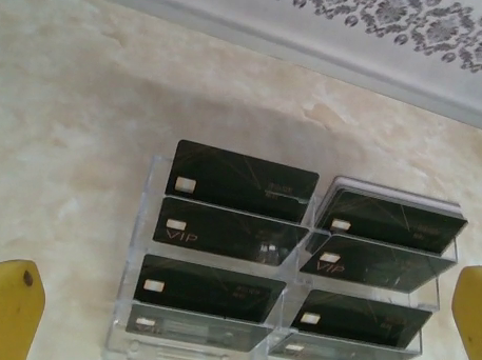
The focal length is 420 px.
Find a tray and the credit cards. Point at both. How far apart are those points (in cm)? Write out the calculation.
Tray: at (126, 340), depth ≈ 27.1 cm
Credit cards: at (231, 235), depth ≈ 25.0 cm
Difference in the image plane ≈ 10.3 cm
Depth difference = 27.1 − 25.0 = 2.1 cm
Distance = √(difference in the image plane² + depth difference²) = √(10.3² + 2.1²) = 10.5 cm
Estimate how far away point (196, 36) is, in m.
0.426
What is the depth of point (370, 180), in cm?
39.5
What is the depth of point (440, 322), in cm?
34.0
